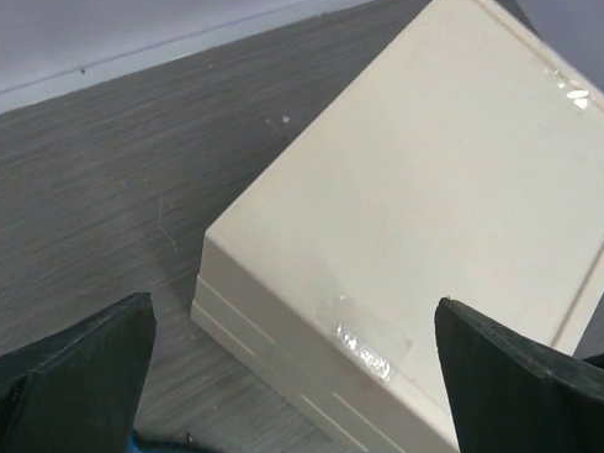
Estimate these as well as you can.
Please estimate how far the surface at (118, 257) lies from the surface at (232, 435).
roughly 18.3 cm
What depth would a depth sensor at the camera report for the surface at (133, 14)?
roughly 47.3 cm
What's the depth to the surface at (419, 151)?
roughly 24.9 cm
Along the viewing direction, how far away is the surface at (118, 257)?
roughly 42.6 cm
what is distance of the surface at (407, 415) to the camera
roughly 21.2 cm
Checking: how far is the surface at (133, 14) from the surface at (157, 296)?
roughly 27.3 cm
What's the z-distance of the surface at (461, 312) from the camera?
roughly 12.7 cm
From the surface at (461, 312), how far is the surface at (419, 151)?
roughly 13.7 cm
